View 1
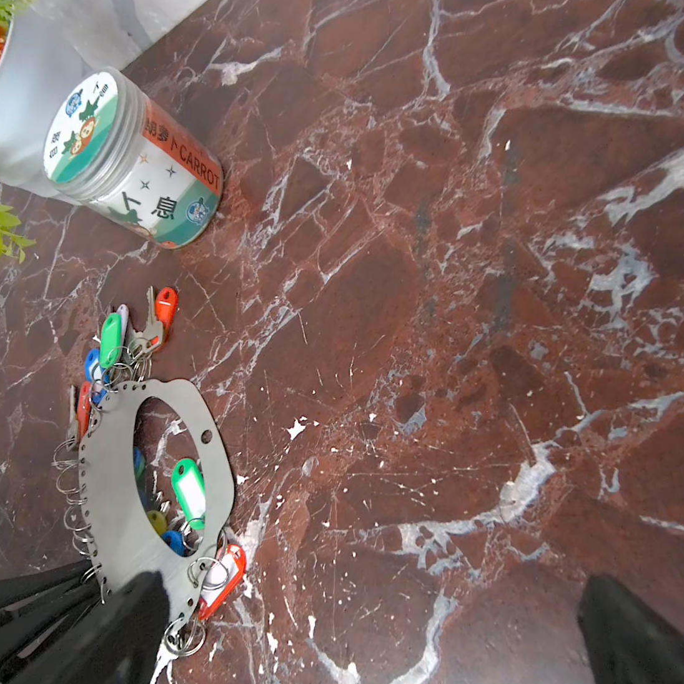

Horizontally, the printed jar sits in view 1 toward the left.
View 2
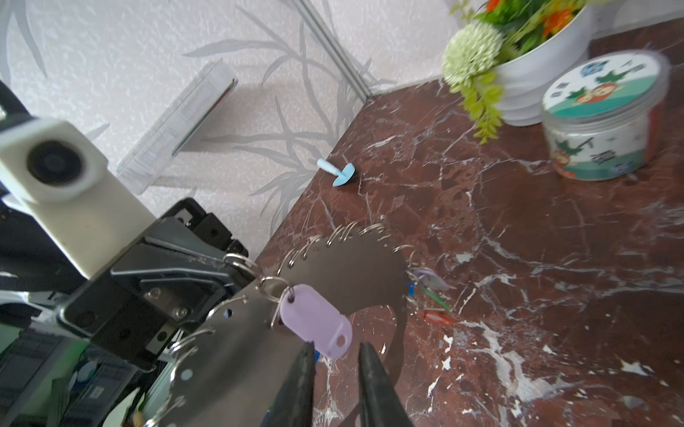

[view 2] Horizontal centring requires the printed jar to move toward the left.
